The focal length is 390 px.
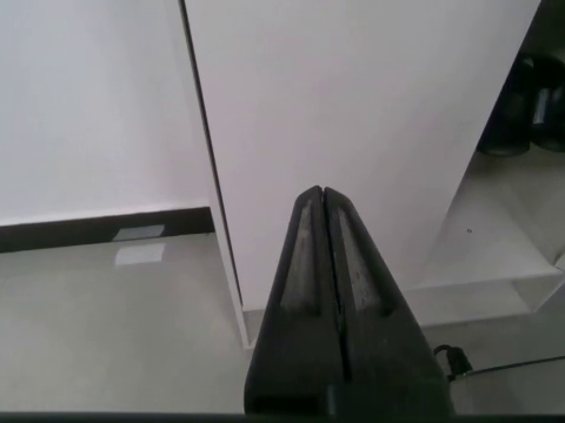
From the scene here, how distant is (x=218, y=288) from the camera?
57.2 centimetres

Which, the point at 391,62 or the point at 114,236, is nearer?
the point at 391,62

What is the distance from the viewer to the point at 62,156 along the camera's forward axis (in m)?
0.501

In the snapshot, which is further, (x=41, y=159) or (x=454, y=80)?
(x=41, y=159)

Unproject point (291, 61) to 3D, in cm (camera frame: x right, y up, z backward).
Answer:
(0.6, 9.6, -24.7)

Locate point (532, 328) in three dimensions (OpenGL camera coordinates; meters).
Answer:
(0.350, -0.164, -0.521)

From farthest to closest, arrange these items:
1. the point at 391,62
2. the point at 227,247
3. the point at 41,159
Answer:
the point at 41,159
the point at 227,247
the point at 391,62

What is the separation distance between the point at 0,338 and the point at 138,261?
20.2cm

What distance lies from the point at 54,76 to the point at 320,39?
0.339 m

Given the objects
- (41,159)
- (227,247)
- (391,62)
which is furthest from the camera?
(41,159)

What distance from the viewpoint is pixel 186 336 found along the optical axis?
52.2cm

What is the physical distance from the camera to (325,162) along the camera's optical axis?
304 millimetres

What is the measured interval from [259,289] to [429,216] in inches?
7.31

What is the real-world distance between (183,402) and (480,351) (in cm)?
39.1

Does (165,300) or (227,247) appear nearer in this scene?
(227,247)

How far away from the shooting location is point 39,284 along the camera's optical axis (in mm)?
578

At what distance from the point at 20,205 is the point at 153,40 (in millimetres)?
323

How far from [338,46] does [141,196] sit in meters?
0.404

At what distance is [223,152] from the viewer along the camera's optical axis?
290 millimetres

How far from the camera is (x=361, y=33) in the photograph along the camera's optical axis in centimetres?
23.9

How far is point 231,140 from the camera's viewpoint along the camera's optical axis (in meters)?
0.284

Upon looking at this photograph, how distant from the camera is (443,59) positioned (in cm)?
25.4

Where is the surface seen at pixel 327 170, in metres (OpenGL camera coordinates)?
(0.036, 0.032, -0.309)
